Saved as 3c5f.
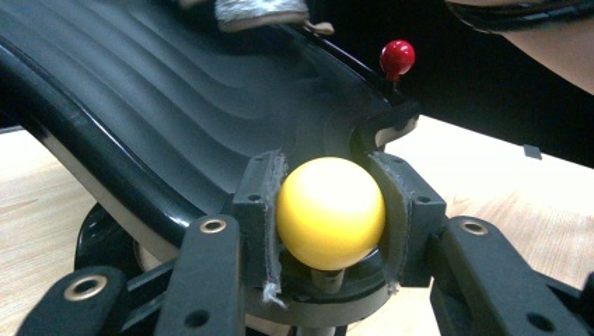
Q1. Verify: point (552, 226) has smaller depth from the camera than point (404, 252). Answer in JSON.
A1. {"result": false}

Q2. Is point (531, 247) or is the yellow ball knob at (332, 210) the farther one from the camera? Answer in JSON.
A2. {"result": "point (531, 247)"}

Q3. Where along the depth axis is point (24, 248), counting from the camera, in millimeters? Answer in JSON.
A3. {"result_mm": 242}

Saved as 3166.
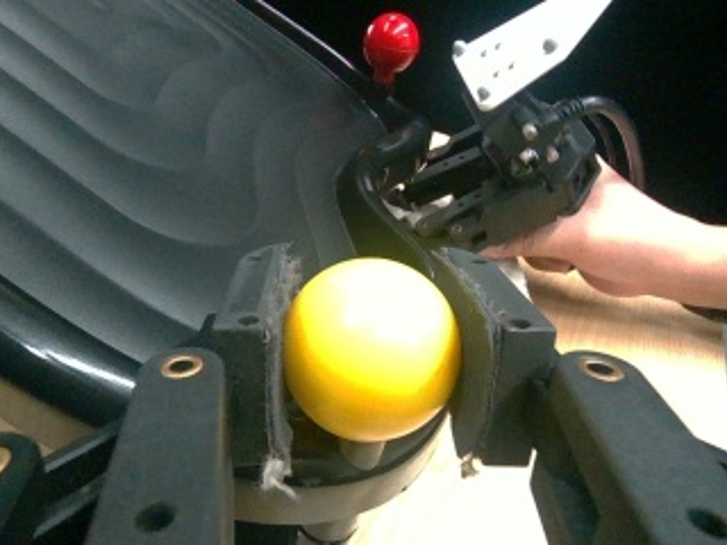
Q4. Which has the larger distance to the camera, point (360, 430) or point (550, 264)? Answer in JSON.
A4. {"result": "point (550, 264)"}

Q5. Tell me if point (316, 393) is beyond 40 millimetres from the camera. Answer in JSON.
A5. {"result": true}

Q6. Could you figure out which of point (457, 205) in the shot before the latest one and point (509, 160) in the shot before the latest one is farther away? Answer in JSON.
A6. {"result": "point (509, 160) in the shot before the latest one"}

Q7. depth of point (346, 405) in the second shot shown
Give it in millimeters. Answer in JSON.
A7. {"result_mm": 85}

